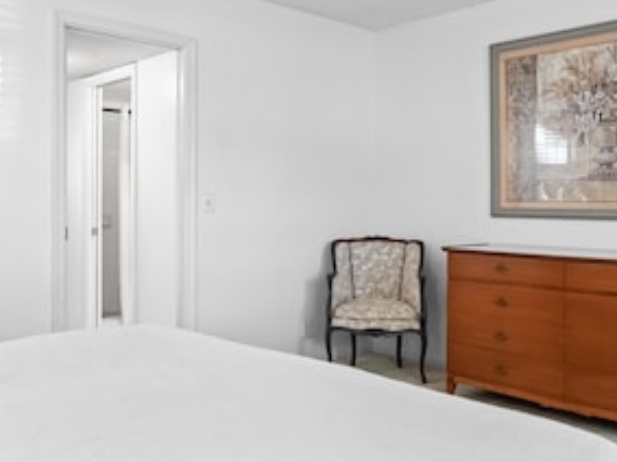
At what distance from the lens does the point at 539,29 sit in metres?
3.98

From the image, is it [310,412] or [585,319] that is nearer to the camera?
[310,412]

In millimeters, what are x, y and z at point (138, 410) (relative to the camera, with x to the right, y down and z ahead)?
(-397, 419, 1579)

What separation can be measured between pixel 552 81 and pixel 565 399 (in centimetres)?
183

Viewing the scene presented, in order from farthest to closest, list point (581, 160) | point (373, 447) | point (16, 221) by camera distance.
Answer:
point (581, 160) → point (16, 221) → point (373, 447)

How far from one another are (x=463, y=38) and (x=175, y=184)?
213 cm

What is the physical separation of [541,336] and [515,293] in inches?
10.2

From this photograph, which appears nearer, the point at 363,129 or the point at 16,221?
the point at 16,221

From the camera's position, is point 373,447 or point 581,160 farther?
point 581,160

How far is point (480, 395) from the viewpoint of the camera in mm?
3985

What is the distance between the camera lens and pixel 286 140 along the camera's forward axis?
4414mm

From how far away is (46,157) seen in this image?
10.7 feet

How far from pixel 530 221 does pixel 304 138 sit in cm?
158

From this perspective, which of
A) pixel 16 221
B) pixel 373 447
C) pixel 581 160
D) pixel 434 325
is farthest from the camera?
pixel 434 325

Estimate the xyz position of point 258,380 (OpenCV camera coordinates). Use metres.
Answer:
(-0.14, 0.40, 1.83)

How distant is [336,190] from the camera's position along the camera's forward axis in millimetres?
4744

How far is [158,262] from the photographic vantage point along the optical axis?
4.21m

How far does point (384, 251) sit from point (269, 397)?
299 centimetres

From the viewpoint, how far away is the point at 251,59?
13.8ft

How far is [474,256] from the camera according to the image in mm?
3720

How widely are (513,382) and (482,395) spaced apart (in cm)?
44

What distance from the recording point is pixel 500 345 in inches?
143

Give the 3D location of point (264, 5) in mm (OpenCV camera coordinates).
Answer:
(-280, -1468, 4264)
